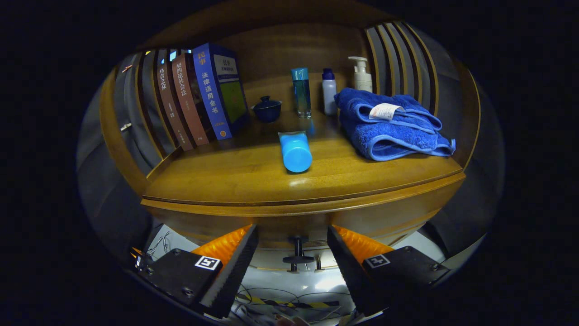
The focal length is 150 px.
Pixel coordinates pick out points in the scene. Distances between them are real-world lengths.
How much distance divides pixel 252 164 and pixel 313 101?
30.9cm

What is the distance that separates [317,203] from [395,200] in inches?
2.93

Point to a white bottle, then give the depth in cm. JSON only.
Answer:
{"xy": [329, 92], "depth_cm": 28.2}

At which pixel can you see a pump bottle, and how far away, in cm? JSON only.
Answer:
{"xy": [362, 74], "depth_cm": 24.4}

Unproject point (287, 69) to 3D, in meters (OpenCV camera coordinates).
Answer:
(-0.012, -0.313, 0.318)

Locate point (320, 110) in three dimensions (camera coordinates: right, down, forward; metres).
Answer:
(0.075, -0.180, 0.365)

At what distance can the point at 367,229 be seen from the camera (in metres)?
0.140

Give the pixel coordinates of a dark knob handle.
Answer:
(298, 253)

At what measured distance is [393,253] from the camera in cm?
6.1

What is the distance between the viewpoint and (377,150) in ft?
0.500

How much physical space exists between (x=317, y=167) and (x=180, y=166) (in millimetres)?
236

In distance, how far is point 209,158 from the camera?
0.221 metres

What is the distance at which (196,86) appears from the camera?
0.672ft

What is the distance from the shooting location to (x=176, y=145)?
25.4 cm

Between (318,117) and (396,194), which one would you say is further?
(318,117)

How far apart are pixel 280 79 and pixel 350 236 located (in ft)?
1.402

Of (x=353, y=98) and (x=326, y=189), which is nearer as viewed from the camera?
(x=326, y=189)

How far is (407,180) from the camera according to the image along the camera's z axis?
4.84 inches

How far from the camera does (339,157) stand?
0.571 feet

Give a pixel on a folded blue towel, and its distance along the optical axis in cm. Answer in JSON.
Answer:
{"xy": [390, 127], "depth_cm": 13.7}

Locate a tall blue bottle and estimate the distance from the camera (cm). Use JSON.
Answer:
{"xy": [301, 92], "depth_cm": 28.8}

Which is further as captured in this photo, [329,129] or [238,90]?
[238,90]

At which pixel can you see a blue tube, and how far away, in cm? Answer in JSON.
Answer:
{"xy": [295, 150], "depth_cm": 14.4}
